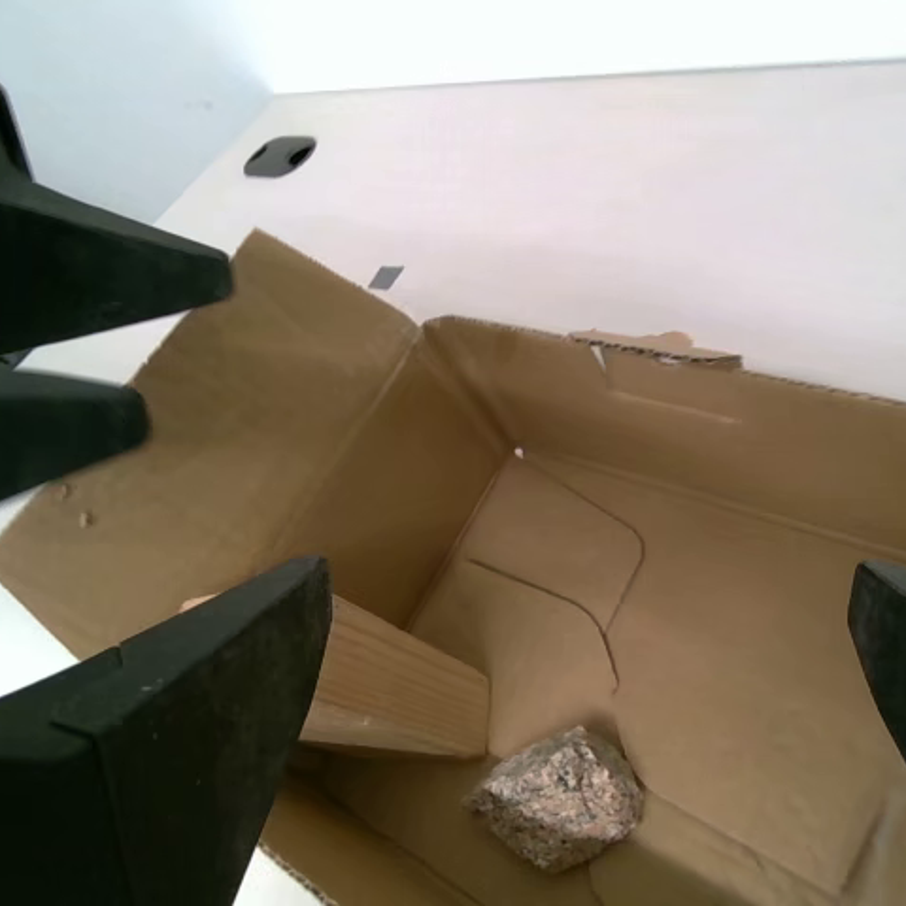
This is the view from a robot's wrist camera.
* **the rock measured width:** 0.058m
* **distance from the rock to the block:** 0.072m
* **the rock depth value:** 0.270m
